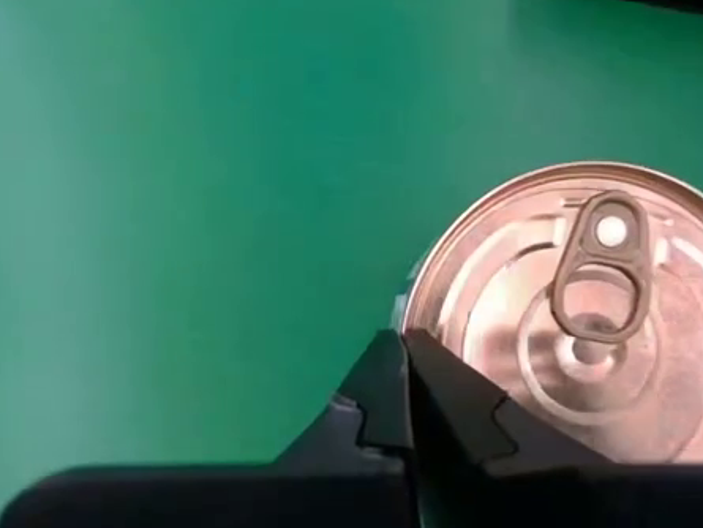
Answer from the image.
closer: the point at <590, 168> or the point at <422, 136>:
the point at <590, 168>
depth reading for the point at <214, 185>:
189 mm
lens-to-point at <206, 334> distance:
183 mm
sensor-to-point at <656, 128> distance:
157 mm
